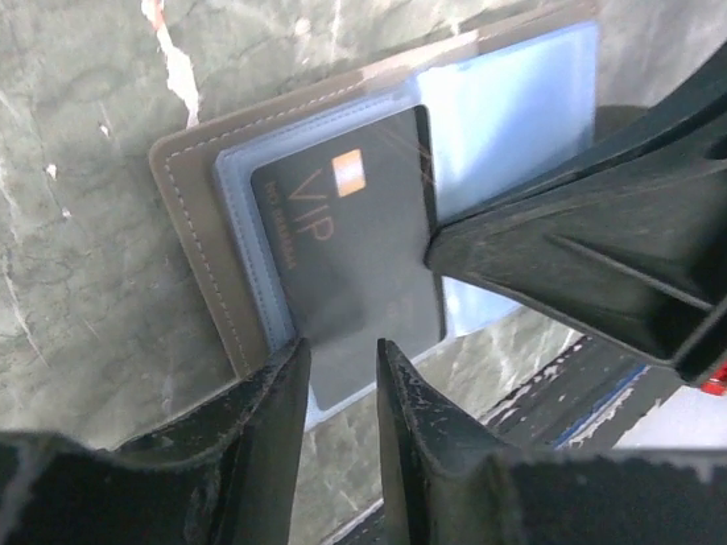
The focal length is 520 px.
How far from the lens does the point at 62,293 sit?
0.114m

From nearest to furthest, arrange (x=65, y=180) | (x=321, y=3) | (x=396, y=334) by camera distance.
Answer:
1. (x=65, y=180)
2. (x=321, y=3)
3. (x=396, y=334)

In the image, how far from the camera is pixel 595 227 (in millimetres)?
148

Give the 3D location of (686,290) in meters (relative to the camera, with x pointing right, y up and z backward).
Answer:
(0.091, -0.005, -0.144)

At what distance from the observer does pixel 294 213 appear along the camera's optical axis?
135mm

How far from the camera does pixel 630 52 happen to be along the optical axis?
0.690ft

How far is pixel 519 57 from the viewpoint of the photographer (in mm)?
163

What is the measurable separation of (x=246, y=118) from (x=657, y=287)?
0.397 feet

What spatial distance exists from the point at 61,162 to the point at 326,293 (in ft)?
0.241

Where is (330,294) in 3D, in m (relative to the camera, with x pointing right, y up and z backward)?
(-0.010, -0.007, -0.151)

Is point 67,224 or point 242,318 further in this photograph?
point 242,318

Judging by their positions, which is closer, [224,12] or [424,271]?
[224,12]

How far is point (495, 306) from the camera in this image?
19.6 centimetres

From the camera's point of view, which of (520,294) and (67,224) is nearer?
(67,224)

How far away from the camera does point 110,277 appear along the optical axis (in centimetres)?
11.9

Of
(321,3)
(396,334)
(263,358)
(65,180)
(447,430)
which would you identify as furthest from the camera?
(396,334)

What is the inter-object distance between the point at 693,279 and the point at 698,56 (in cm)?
15.4

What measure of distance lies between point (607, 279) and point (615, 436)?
0.226 m

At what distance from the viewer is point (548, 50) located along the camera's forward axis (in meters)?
0.168

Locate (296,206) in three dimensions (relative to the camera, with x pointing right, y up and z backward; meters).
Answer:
(-0.017, 0.017, -0.135)

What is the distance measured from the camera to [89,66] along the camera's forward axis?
0.103 m

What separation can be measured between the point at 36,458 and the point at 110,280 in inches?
3.73

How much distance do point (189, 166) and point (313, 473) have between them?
0.117 m
